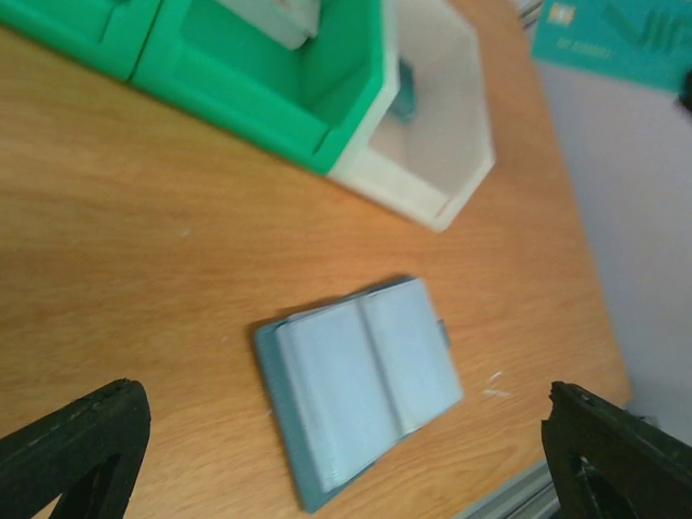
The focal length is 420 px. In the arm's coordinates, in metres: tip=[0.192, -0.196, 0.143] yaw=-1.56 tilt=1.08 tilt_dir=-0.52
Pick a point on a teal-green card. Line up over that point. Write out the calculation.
Teal-green card: at (633, 40)
Where the gripper would land: (138, 419)
Error right in the image ≈ 0.129 m
Error up in the image ≈ 0.169 m
Image right, in the arm's axes = (cos(yaw), sin(yaw)) = (cos(-1.56), sin(-1.56)) = (0.011, -1.000)
Image up, in the arm's axes = (-sin(yaw), cos(yaw)) = (1.000, 0.011)
Move = error right × image right + error up × image up = 0.129 × (0.011, -1.000) + 0.169 × (1.000, 0.011) = (0.170, -0.127) m
Goal = tip + move = (0.192, -0.196) + (0.170, -0.127) = (0.362, -0.323) m
Distance to move = √(0.170² + (-0.127)²) = 0.212 m
Lined up to begin with (within 0.02 m)? 0.212 ≥ 0.02, so no
